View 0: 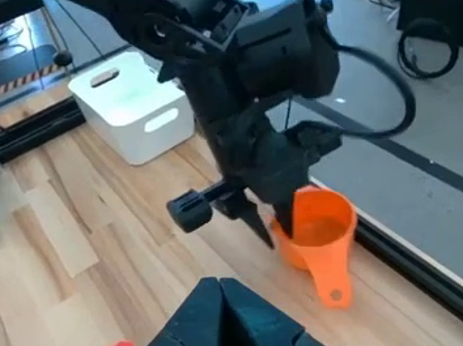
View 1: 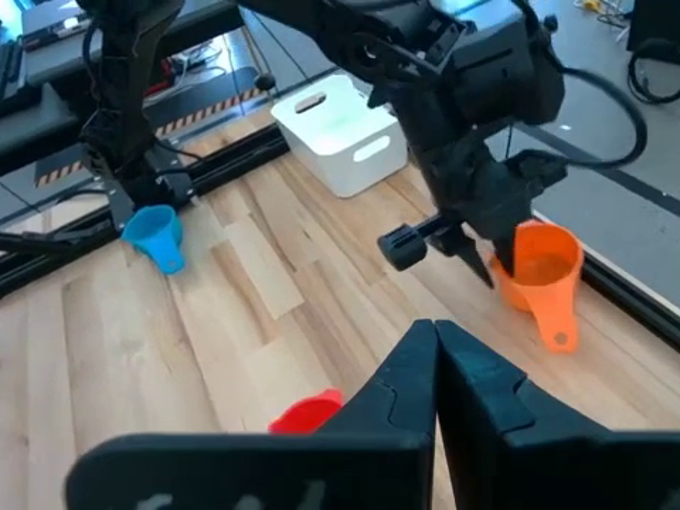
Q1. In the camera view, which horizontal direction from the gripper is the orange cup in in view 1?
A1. right

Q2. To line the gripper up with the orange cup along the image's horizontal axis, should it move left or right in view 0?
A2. right

